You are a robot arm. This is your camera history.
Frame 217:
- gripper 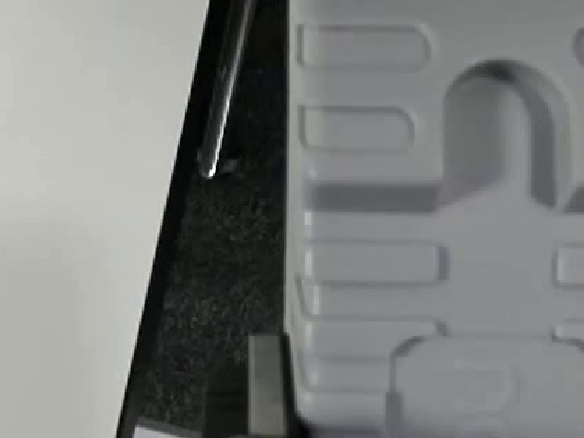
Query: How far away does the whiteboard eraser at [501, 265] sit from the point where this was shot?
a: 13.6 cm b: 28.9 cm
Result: a
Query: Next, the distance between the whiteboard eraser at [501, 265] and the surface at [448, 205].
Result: 1.1 cm
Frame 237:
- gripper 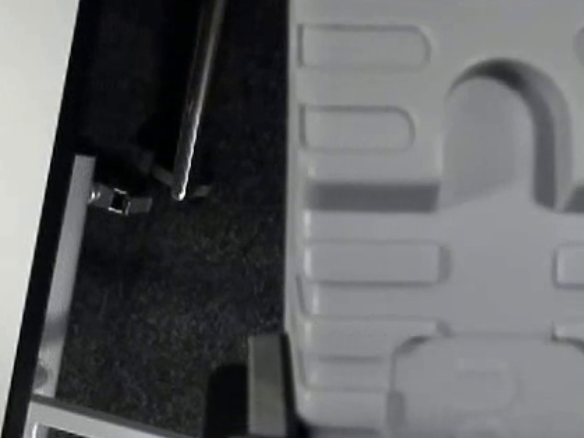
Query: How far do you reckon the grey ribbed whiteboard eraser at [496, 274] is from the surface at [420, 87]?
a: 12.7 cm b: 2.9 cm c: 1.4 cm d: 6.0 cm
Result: b
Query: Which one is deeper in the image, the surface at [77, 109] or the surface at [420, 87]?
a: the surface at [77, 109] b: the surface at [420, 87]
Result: a
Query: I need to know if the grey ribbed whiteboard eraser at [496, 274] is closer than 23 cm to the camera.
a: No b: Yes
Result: b
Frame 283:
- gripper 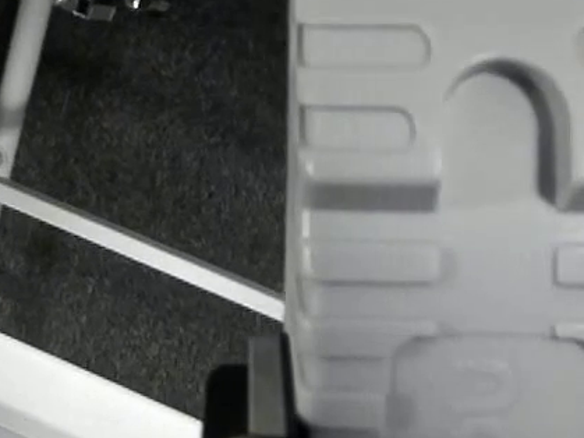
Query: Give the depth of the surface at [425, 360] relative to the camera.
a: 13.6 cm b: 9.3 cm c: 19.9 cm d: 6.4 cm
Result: a
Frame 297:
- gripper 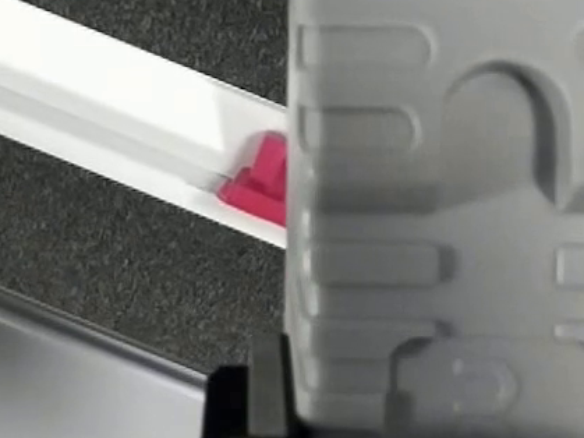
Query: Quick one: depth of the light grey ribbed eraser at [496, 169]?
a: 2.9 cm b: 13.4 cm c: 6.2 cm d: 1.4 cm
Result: b
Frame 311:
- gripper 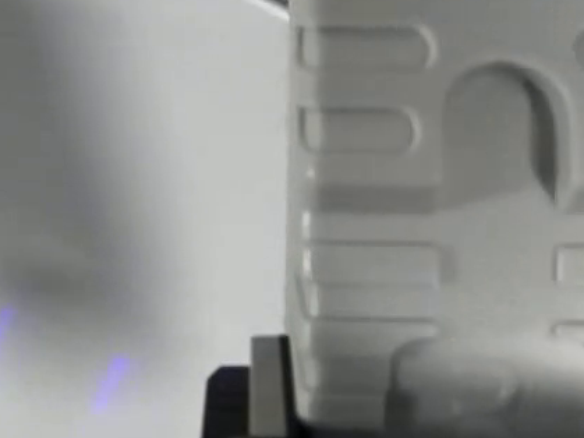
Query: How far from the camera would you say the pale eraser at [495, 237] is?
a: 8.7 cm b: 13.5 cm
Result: b
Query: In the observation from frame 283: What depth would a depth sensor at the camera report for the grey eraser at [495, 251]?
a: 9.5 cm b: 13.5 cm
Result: b
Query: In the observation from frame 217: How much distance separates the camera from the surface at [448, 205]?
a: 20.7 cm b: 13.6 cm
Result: b
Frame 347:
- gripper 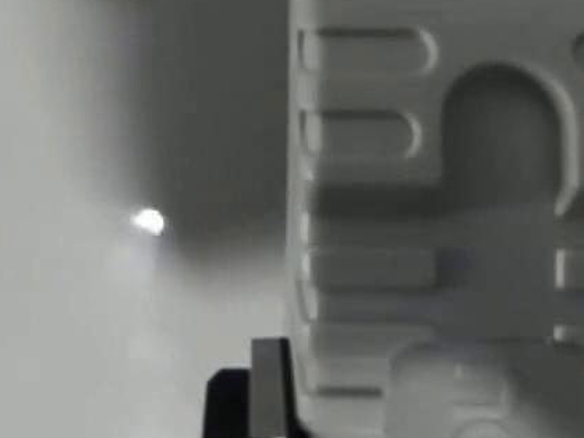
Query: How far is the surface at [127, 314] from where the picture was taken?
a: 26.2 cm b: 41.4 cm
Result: a
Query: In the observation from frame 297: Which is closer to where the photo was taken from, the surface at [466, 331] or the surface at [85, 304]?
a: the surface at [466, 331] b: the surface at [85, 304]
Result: a
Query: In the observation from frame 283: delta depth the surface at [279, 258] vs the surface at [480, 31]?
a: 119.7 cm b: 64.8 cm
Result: a
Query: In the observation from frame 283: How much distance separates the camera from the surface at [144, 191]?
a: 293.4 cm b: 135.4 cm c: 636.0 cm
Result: b
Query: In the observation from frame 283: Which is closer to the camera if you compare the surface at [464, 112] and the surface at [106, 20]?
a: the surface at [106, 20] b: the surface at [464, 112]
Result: b
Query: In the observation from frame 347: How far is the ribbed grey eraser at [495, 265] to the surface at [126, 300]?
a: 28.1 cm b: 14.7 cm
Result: b
